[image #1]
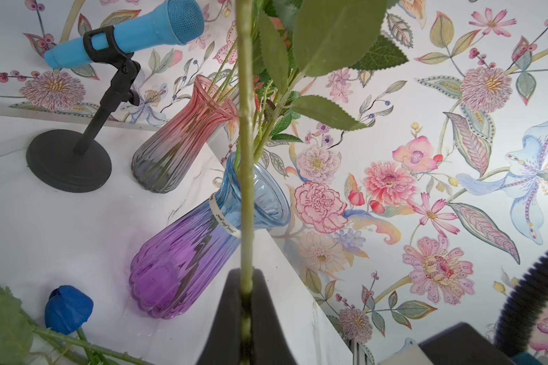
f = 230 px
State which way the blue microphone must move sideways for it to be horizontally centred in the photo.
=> right
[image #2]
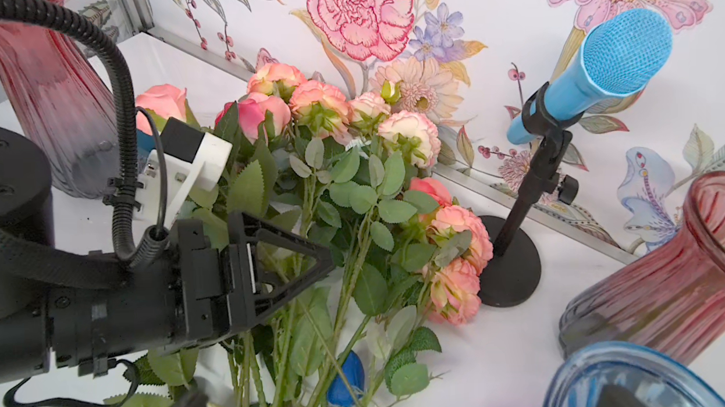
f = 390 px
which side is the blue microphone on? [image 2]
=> right
